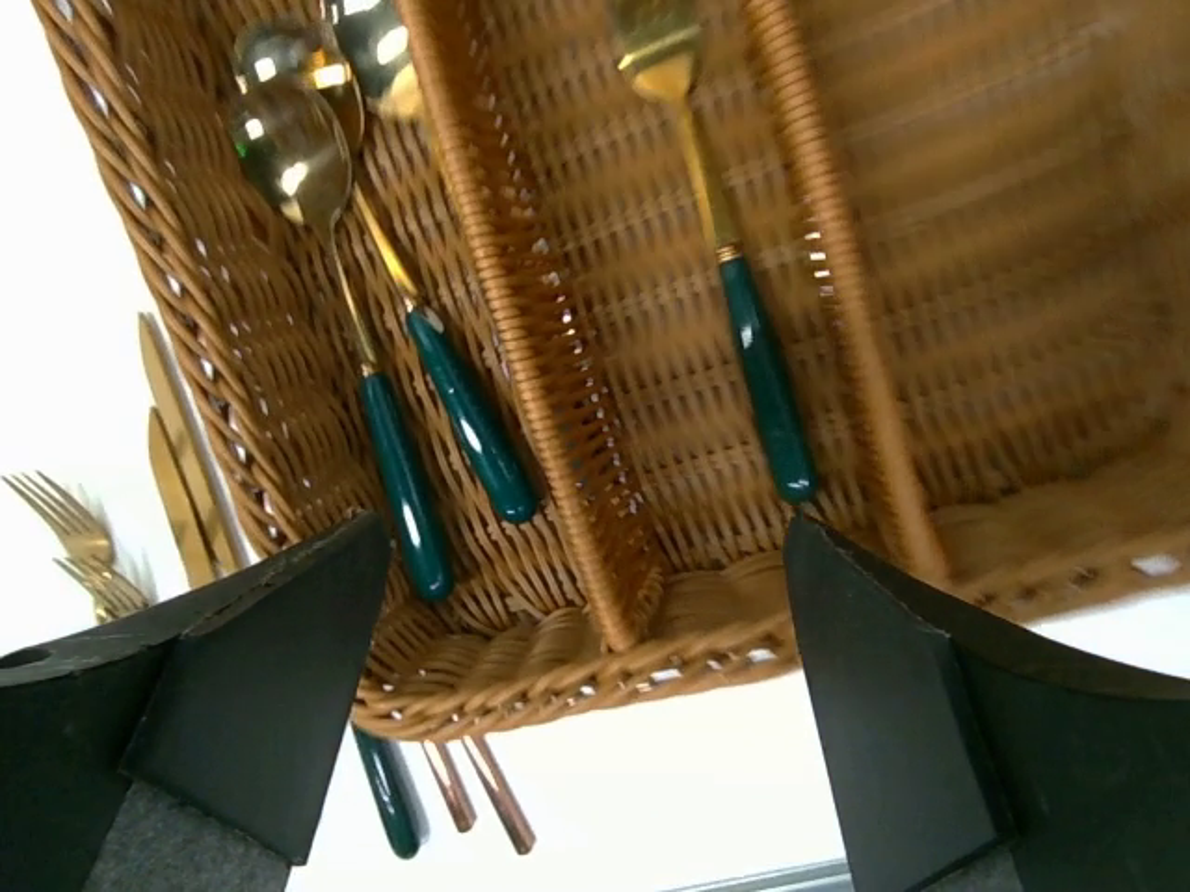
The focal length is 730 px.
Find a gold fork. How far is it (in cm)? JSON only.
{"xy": [84, 537], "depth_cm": 30.9}
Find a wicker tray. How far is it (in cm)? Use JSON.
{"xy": [960, 175], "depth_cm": 21.6}
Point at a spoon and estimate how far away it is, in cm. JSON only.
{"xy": [274, 47], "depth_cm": 23.4}
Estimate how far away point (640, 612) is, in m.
0.225
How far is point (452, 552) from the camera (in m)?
0.270
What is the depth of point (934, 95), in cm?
21.3
